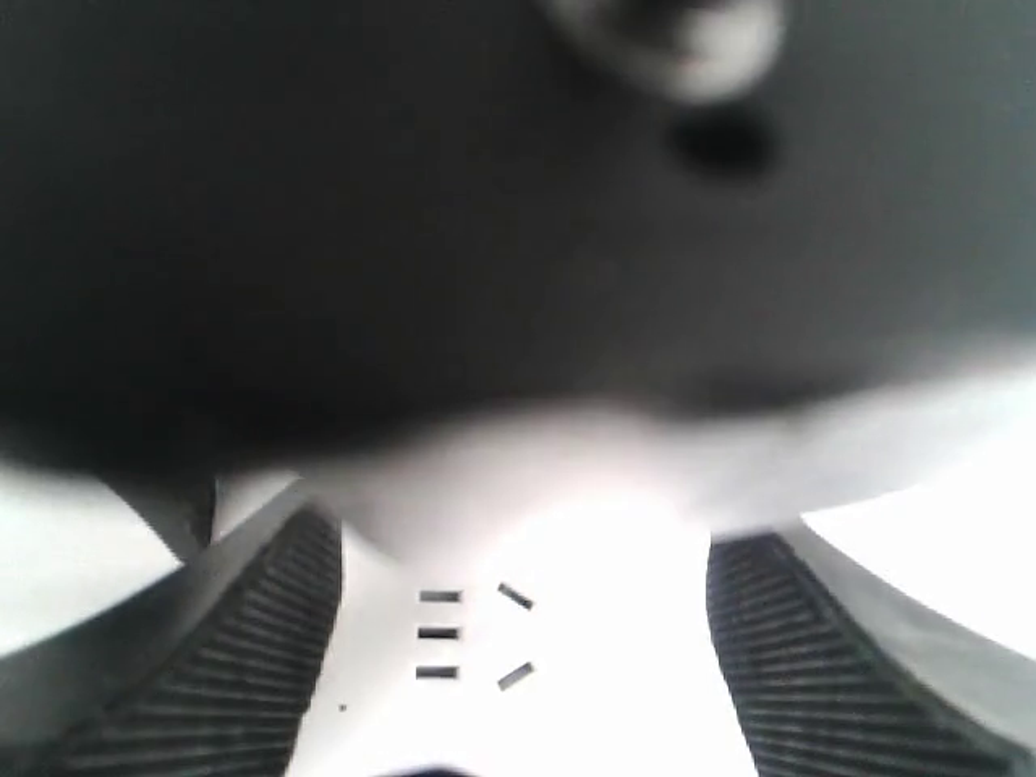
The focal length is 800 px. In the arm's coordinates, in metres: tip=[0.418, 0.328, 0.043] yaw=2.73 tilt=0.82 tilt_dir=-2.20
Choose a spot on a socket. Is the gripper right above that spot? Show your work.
Socket: pixel (468, 635)
Spot straight below the gripper: (480, 611)
Offset right in the image ≈ -0.002 m
Offset up in the image ≈ -0.004 m
Image right, in the arm's axes = (cos(yaw), sin(yaw)) = (cos(2.73), sin(2.73)) = (-0.916, 0.400)
Image up, in the arm's axes = (-sin(yaw), cos(yaw)) = (-0.400, -0.916)
Move = offset right · image right + offset up · image up = -0.002 · (-0.916, 0.400) + (-0.004) · (-0.400, -0.916) = (0.003, 0.003) m
Target = tip + move = (0.418, 0.328) + (0.003, 0.003) = (0.421, 0.331) m
Length of the move = √(0.003² + 0.003²) = 0.004 m
Lined up (within 0.02 m)? 0.004 < 0.02, so yes
